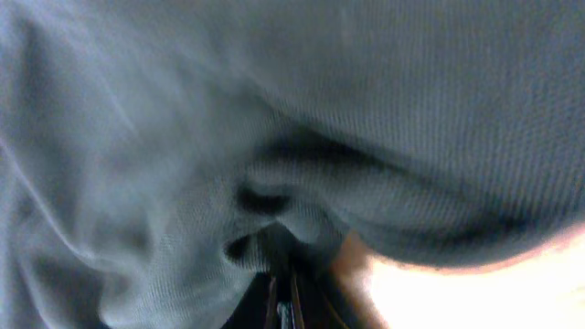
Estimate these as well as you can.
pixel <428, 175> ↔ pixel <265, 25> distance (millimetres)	73
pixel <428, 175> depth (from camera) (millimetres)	88
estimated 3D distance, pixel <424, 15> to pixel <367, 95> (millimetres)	27
